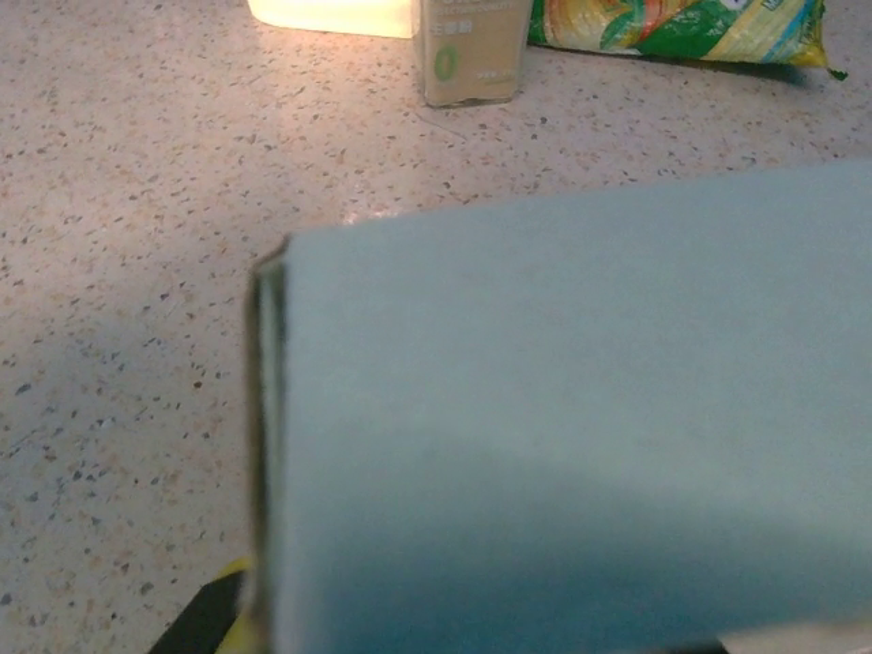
<question>Which side of the image would the snack bag at x=715, y=30 move toward on its way to the small bottle at x=470, y=41, the left or the right?</question>
<answer>left</answer>
<question>Would the gripper's fingertips be short of the small bottle at x=470, y=41 after a 3.7 in push forward?</question>
<answer>yes</answer>
